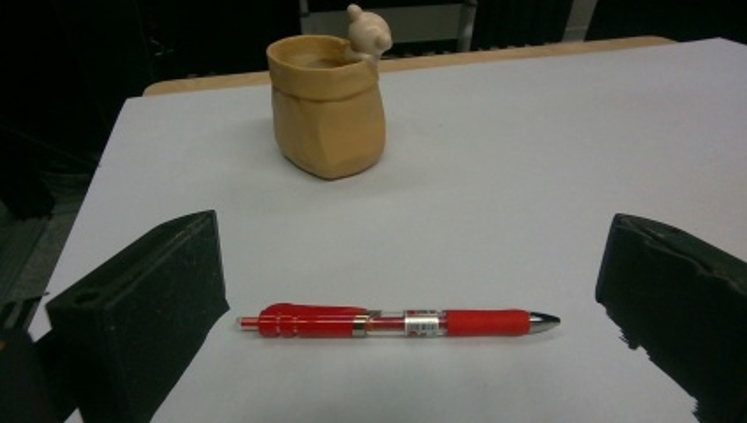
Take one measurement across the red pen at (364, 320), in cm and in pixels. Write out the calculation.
Real span ≈ 15.1 cm
Opposite edges: (238, 320), (559, 320)
Span in the image = 559 − 238 = 321 px
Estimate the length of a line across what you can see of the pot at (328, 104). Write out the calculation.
Real span ≈ 10.9 cm
Opposite edges: (328, 36), (341, 177)
Span in the image = √((341 − 328)² + (177 − 36)²) = 142 px
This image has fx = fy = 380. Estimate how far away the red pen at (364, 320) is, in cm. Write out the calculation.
Depth = focal length × real span ÷ span in the image = 380 × 15.1 ÷ 321 = 17.9 cm
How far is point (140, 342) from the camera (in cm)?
6.2
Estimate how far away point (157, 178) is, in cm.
27.5
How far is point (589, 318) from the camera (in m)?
0.190
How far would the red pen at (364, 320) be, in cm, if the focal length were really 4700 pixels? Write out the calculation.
Depth = focal length × real span ÷ span in the image = 4700 × 15.1 ÷ 321 = 221.1 cm
